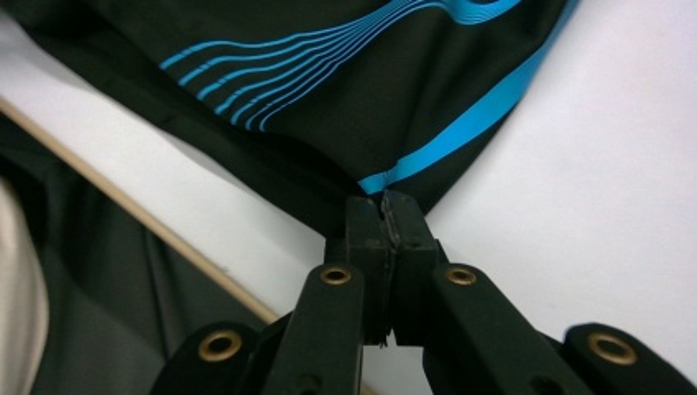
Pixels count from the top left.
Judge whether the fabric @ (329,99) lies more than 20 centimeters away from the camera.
no
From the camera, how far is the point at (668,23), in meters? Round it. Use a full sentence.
The point at (668,23) sits 0.20 meters from the camera.
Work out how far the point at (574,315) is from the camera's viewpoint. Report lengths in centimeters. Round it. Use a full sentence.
The camera sees the point at (574,315) at a depth of 12 centimeters.
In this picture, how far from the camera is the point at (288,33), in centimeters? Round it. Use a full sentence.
The point at (288,33) appears at a camera distance of 17 centimeters.
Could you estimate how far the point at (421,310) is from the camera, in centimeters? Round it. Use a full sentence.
In this image, the depth of the point at (421,310) is roughly 8 centimeters.
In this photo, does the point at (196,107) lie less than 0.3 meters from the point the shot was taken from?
yes
